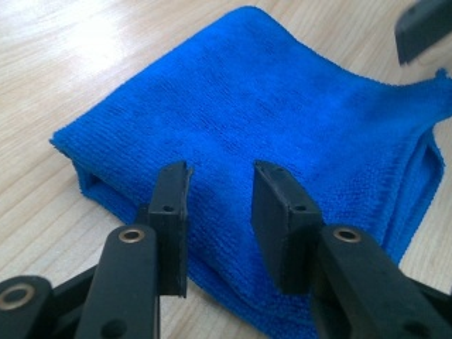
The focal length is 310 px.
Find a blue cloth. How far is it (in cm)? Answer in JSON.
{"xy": [242, 99], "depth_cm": 15.9}
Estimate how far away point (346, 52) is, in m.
0.22
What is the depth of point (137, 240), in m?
0.07
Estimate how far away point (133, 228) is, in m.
0.07
